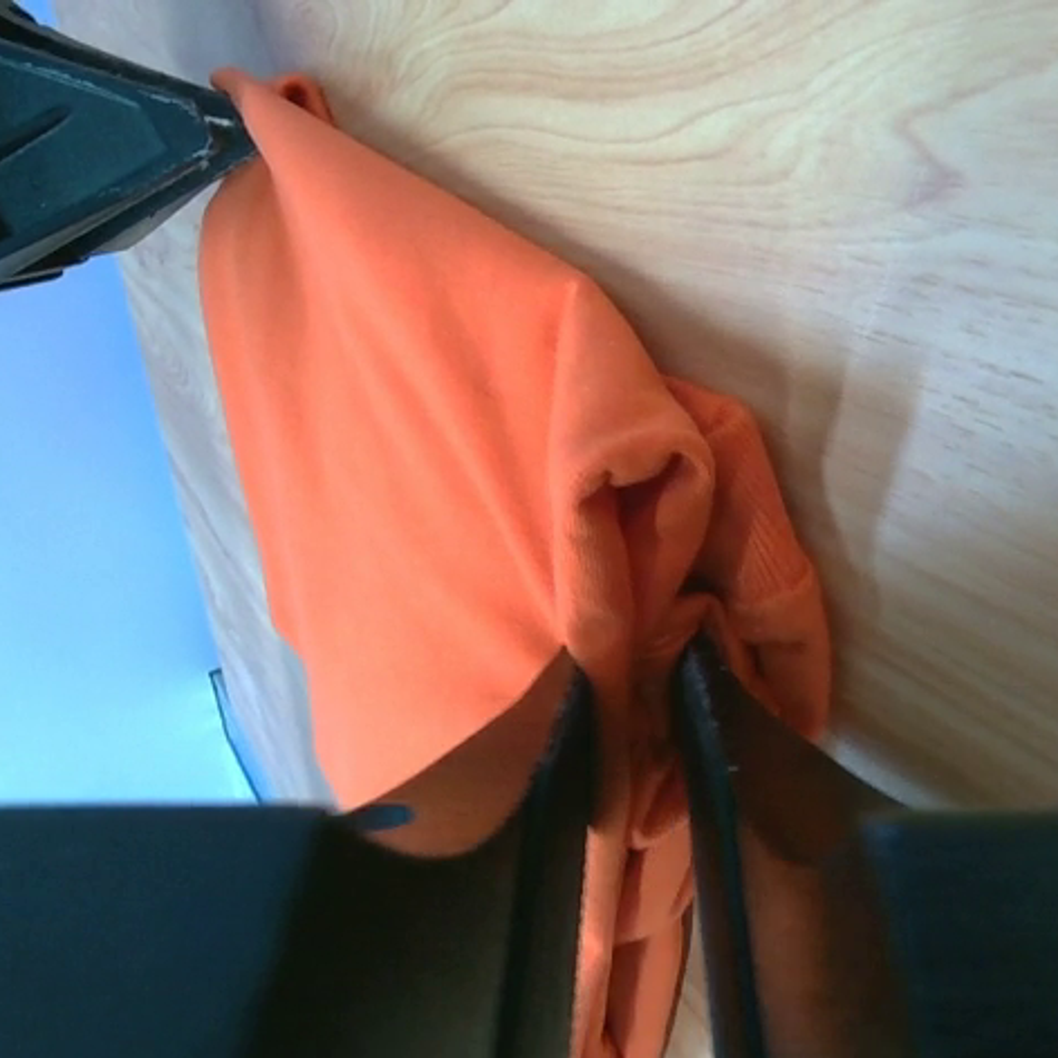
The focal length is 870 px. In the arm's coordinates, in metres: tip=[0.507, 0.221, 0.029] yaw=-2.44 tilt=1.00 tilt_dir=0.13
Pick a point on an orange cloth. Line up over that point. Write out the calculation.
Orange cloth: pixel (485, 492)
Going straight down, the gripper lands at: (684, 635)
Offset right in the picture ≈ -0.036 m
Offset up in the picture ≈ 0.021 m
Picture right, in the arm's axes = (cos(yaw), sin(yaw)) = (cos(-2.44), sin(-2.44)) = (-0.764, -0.645)
Picture up, in the arm's axes = (-sin(yaw), cos(yaw)) = (0.645, -0.764)
Move = offset right × picture right + offset up × picture up = -0.036 × (-0.764, -0.645) + 0.021 × (0.645, -0.764) = (0.041, 0.007) m
Goal = tip + move = (0.507, 0.221) + (0.041, 0.007) = (0.548, 0.228) m
Length of the move = √(0.041² + 0.007²) = 0.042 m
Lined up before moving (within 0.02 m)? 0.042 ≥ 0.02, so no
